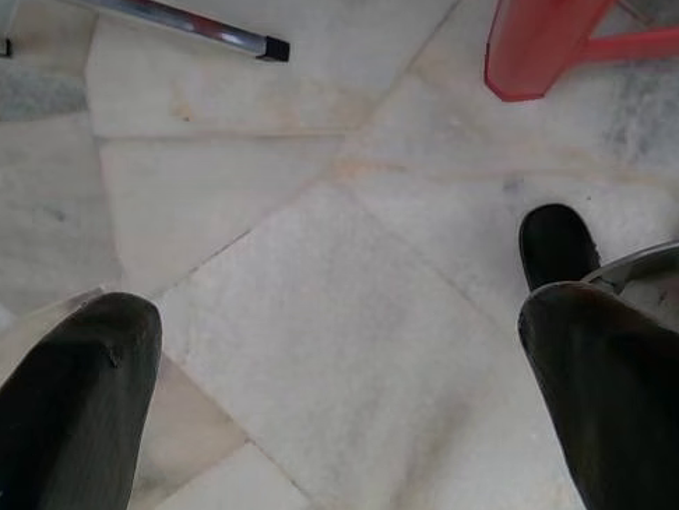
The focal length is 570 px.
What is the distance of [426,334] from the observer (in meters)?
0.635

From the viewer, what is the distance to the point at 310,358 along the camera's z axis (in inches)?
26.22

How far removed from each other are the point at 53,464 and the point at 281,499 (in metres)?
0.692

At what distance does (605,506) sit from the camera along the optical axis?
8.1 centimetres

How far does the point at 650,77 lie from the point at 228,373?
1.837 feet

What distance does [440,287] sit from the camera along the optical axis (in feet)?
2.066

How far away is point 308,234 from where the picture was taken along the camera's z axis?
65.7 cm

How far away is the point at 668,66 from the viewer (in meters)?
0.577

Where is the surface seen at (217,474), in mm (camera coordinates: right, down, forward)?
(-157, 282, 705)

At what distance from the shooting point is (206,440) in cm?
70.5

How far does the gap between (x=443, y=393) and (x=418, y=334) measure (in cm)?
7.2

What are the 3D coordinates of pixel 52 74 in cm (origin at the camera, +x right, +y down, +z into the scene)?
(-37.3, -23.4, 71.8)

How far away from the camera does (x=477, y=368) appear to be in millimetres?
626

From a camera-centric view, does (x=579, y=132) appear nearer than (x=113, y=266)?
Yes

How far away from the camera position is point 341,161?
0.642m

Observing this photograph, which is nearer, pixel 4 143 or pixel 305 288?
pixel 305 288

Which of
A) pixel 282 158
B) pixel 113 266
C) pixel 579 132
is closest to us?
pixel 579 132

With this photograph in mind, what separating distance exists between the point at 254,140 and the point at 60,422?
2.048ft

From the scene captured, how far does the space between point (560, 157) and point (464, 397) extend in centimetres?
27.6

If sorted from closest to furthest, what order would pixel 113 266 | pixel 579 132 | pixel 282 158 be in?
pixel 579 132 → pixel 282 158 → pixel 113 266

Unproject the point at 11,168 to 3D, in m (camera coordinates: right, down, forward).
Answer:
(-0.448, -0.119, 0.748)

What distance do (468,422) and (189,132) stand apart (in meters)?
0.470
